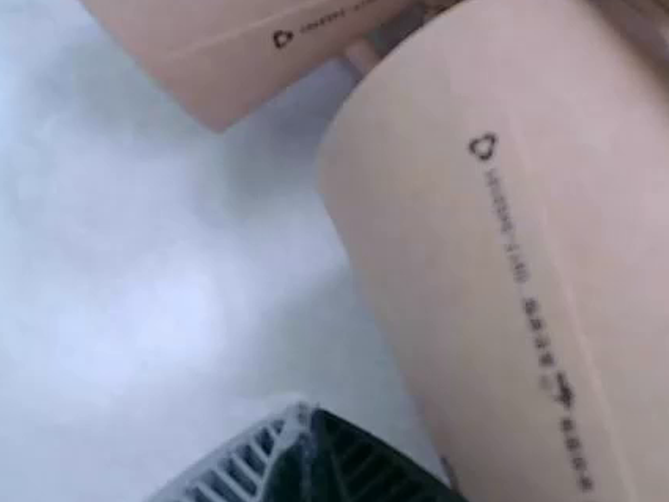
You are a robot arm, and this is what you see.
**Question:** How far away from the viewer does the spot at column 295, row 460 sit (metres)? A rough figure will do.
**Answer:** 0.12 m.

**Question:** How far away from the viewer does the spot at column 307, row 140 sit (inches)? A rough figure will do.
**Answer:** 5 in.

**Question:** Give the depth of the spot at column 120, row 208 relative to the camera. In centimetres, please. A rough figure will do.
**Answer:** Looks like 14 cm.

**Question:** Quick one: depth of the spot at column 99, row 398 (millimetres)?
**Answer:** About 132 mm from the camera.

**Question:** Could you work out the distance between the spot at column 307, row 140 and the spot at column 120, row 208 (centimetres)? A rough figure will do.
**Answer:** It comes to 4 cm.

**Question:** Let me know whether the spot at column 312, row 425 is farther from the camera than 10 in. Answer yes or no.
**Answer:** No.

